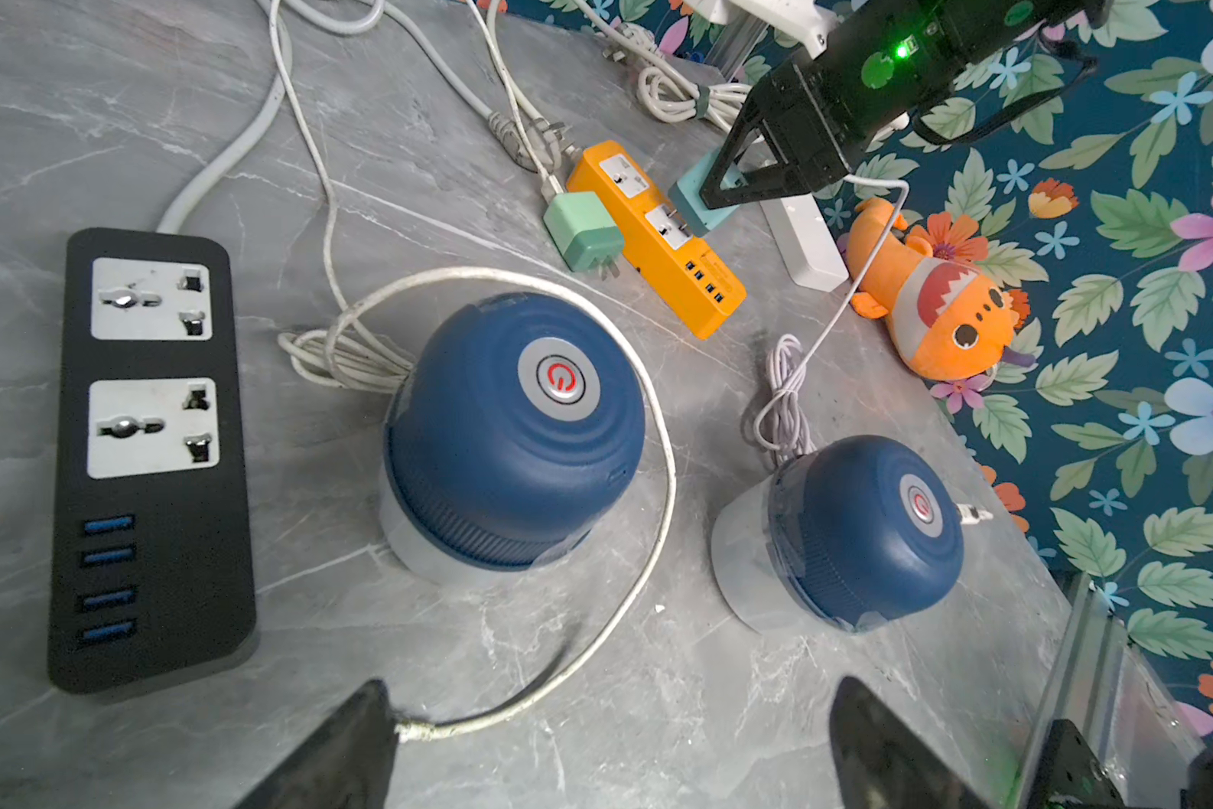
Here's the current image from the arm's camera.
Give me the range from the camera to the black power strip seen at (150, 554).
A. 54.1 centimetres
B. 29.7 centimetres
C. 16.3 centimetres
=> C
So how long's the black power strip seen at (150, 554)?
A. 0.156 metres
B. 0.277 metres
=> A
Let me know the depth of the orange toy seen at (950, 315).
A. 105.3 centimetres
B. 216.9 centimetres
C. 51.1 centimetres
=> C
